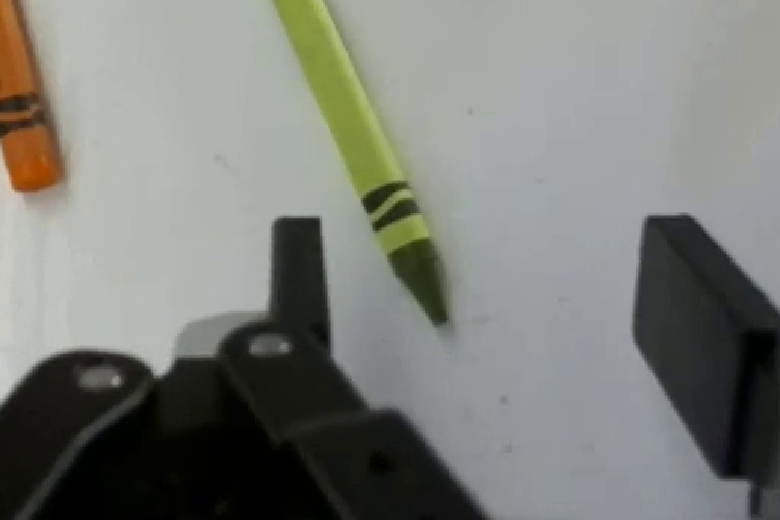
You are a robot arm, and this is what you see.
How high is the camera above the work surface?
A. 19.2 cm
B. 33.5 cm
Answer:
A.
